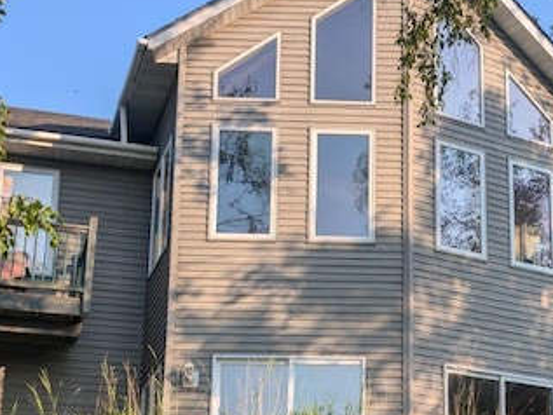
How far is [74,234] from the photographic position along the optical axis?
16829 millimetres

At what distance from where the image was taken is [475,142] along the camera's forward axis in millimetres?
16841

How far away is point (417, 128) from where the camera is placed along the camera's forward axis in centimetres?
1640

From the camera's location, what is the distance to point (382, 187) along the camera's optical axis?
635 inches

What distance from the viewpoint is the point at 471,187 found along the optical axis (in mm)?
16680

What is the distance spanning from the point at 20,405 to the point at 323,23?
21.0 ft

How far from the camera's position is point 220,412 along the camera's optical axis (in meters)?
15.2

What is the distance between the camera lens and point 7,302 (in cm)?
1591

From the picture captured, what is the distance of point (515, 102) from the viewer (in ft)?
57.8

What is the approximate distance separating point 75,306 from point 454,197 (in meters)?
4.95

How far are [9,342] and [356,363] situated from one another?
4888 millimetres

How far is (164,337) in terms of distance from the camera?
1587cm

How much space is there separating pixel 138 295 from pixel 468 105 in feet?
16.8

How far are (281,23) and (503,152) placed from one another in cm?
337

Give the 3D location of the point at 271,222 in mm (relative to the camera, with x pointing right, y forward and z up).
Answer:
(-54, 16065, -189)

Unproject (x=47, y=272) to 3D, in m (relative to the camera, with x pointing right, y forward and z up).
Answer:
(-2.86, 16.54, -0.84)

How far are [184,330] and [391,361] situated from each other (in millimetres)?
2514

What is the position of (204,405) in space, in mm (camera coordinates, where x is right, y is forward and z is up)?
(-843, 15341, -2355)
